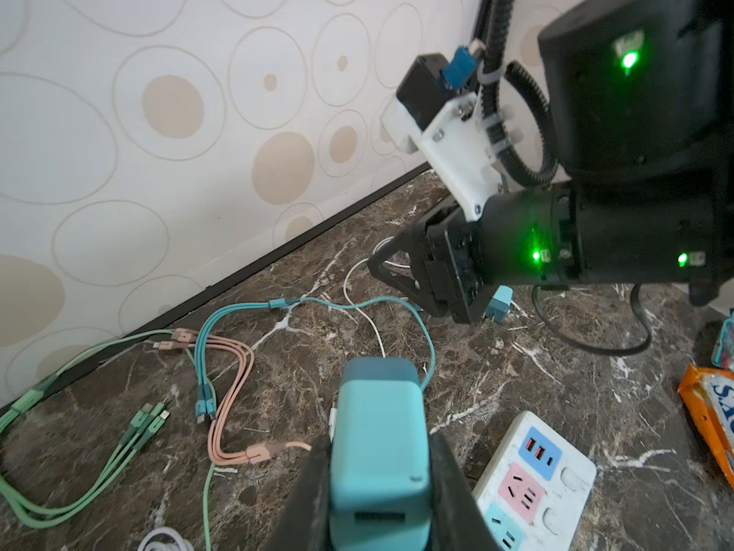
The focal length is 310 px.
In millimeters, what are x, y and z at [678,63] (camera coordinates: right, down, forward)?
(102, -65, 97)

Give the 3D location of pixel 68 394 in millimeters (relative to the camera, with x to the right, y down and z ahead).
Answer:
(-329, 122, 351)

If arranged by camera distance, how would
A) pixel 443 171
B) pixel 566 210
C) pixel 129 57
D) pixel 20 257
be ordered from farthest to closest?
pixel 20 257
pixel 129 57
pixel 443 171
pixel 566 210

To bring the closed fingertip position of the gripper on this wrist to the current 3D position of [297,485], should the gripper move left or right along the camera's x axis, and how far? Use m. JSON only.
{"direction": "left", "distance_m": 0.019}

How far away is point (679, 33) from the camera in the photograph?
93 mm

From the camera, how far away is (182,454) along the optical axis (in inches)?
12.56

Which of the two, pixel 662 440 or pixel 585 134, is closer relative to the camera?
pixel 585 134

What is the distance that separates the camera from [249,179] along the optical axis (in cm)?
43.2

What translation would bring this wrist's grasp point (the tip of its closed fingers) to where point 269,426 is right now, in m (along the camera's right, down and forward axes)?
(-0.107, 0.102, 0.244)

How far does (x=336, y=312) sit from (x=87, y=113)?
31.1cm

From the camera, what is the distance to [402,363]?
0.350 ft

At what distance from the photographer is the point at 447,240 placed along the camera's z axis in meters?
0.178

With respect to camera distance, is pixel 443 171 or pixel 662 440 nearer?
pixel 443 171

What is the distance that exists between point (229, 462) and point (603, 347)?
1.555ft

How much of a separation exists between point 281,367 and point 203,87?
0.989 ft

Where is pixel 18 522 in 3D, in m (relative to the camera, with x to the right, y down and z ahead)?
(-0.309, 0.205, 0.284)

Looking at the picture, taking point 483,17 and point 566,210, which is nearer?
point 566,210

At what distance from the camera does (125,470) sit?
0.310 m

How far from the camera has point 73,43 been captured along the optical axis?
0.254m

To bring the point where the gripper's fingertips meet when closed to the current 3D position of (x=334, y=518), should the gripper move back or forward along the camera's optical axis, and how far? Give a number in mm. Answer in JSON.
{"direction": "back", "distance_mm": 22}

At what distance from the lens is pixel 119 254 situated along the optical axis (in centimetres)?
36.7

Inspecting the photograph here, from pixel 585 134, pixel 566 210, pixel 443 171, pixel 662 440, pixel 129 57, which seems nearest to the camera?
pixel 585 134

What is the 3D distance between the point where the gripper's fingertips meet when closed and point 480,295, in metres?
0.136

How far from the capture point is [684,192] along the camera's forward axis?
123 millimetres

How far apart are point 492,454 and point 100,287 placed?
480 millimetres

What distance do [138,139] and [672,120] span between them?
0.408 metres

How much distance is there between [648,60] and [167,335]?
477 millimetres
